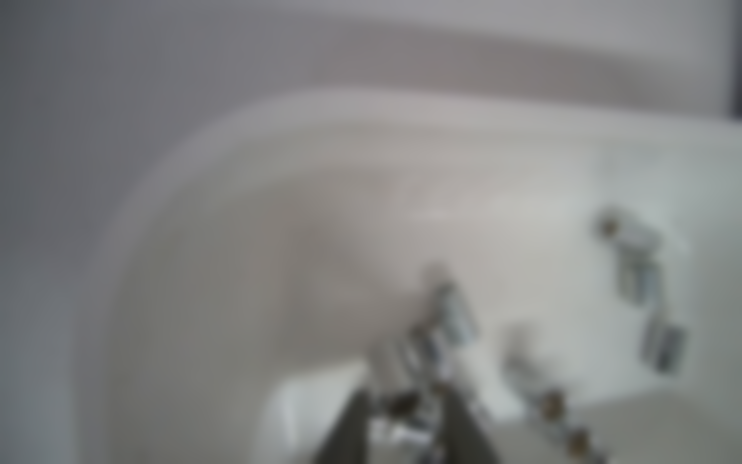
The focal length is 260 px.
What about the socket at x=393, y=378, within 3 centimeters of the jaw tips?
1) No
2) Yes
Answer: 2)
